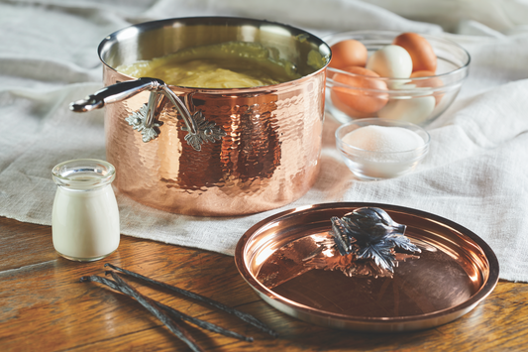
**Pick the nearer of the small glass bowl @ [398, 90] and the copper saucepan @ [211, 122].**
The copper saucepan.

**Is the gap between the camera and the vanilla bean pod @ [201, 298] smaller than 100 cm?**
Yes.

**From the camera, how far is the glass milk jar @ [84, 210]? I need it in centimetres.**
67.5 cm.

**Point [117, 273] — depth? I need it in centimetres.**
68.2 cm.

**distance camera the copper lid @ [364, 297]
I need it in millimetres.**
647 mm.

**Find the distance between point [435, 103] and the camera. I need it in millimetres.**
938 mm.

